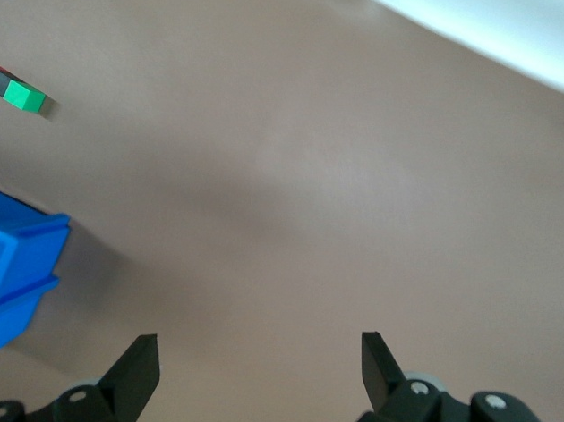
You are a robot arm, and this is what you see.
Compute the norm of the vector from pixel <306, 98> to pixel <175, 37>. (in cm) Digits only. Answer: 24.2
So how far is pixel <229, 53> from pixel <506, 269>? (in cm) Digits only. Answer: 59.4
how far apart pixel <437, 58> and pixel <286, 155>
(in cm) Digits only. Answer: 28.7
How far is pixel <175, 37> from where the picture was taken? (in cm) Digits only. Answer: 57.4
